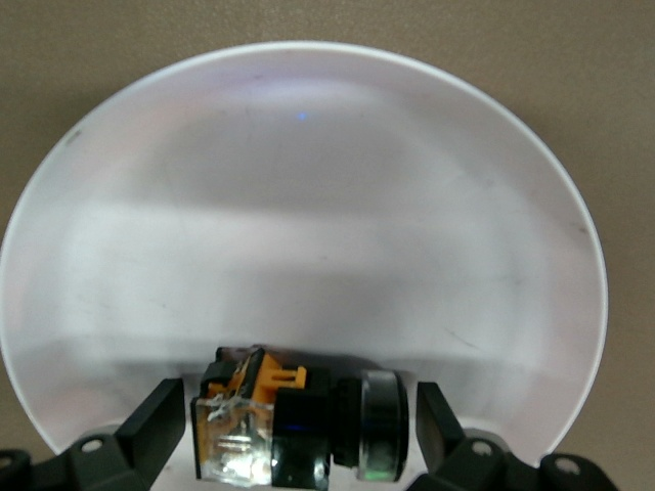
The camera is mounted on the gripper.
Input: depth from camera for the spot at pixel (436, 297)
Measure in centimeters.
Output: 13.6
Input: Of the spot at pixel (475, 332) and the spot at pixel (146, 84), which one is farther from the camera?
Output: spot at pixel (475, 332)
Input: What's the camera's distance to the spot at pixel (305, 249) in centimeters?
Output: 12.9
Input: which is nearer, the spot at pixel (194, 351) or the spot at pixel (89, 104)
Output: spot at pixel (89, 104)
Input: Calculate the distance from the spot at pixel (281, 469) to the spot at pixel (194, 351). Measure in centimeters.
Output: 5.0
